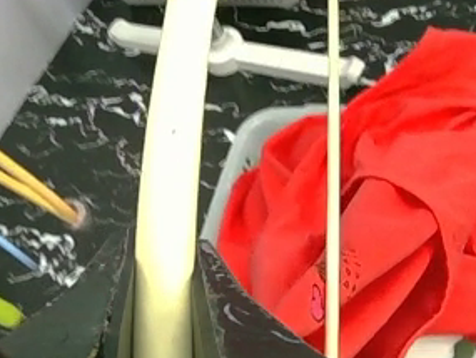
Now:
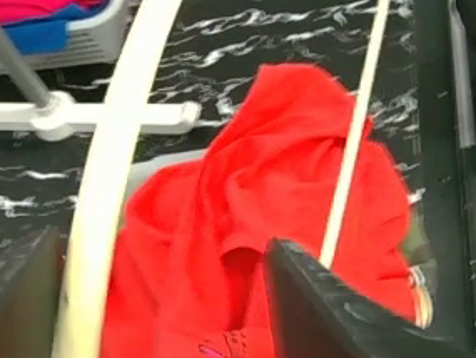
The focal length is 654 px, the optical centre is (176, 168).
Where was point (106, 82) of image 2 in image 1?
[277, 26]
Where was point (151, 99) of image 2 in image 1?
[318, 51]
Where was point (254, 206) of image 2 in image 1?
[382, 162]
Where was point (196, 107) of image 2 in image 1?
[361, 65]
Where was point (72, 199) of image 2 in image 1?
[225, 132]
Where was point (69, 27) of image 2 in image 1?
out of view
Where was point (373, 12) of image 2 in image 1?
out of view
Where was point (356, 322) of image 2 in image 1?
on the gripper
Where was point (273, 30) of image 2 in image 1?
out of view
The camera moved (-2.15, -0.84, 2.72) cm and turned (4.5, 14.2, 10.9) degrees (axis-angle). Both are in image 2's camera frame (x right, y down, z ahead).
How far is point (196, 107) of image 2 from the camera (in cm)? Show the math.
Match in image 1: (361, 65)
Lens distortion: small
Without the rotation = (361, 65) rotated by (-4.5, -14.2, -10.9) degrees = (177, 103)
Parallax in x = 177 - 196 = -19 px
Pixels from centre = 177 - 176 = 1 px
Depth = (focal length · move right - pixels from centre · move ahead) / parallax = (654 · (-2.15) - 1 · 2.72) / (-19) = (-1406.1 - 2.72) / (-19) = -1408.82 / (-19) = 74.1 cm
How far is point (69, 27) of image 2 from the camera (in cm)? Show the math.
Match in image 1: out of view, so can't triangulate
Estimated depth ≈ 74.4 cm
